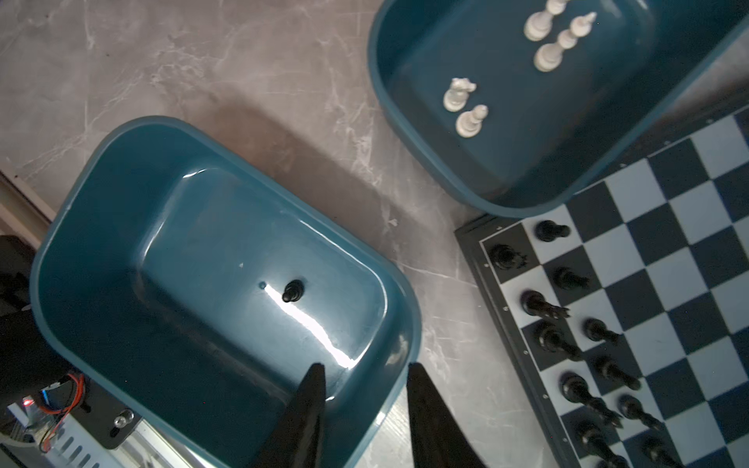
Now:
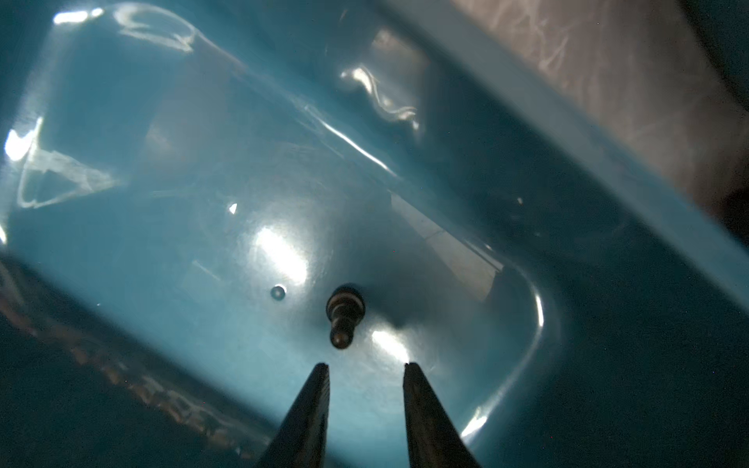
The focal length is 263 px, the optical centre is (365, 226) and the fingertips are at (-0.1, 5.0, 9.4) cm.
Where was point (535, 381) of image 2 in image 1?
[385, 329]
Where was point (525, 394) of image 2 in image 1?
[380, 338]
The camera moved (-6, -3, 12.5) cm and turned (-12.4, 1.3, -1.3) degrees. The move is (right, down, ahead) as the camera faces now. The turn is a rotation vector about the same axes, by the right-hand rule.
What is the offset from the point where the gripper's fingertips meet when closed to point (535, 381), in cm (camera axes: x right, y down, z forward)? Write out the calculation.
In image 1: (385, 329)
Lens distortion: small
Corrected for the turn = (385, 329) rotated by (12.4, -1.3, 1.3) degrees = (376, 268)
Shift in x = 376 − 535 = -159 px
Pixels from centre = 376 − 365 = 11 px
Depth = (focal length × move right − pixels from centre × move ahead) ÷ shift = (263 × (-6) − 11 × 12.5) ÷ (-159) = (-1578 − 137.5) ÷ (-159) = -1715.5 ÷ (-159) = 10.8 cm
Right of the camera ≈ 7.0 cm
Down from the camera ≈ 6.0 cm
From the fingertips = (right, down, depth) − fingertips = (7.0, 6.0, 10.8) − (-0.1, 5.0, 9.4) = (7.1, 1.0, 1.4) cm
Between the fingers? no
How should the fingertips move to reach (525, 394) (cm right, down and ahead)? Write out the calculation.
In image 1: (380, 338)
Lens distortion: small
Corrected for the turn = (380, 338) rotated by (12.4, -1.3, 1.3) degrees = (371, 276)
Shift in x = 371 − 525 = -154 px
Pixels from centre = 371 − 365 = 6 px
Depth = (focal length × move right − pixels from centre × move ahead) ÷ shift = (263 × (-6) − 6 × 12.5) ÷ (-154) = (-1578 − 75) ÷ (-154) = -1653 ÷ (-154) = 10.7 cm
Right of the camera ≈ 6.5 cm
Down from the camera ≈ 6.4 cm
From the fingertips = (right, down, depth) − fingertips = (6.5, 6.4, 10.7) − (-0.1, 5.0, 9.4) = (6.6, 1.4, 1.3) cm
Between the fingers? no
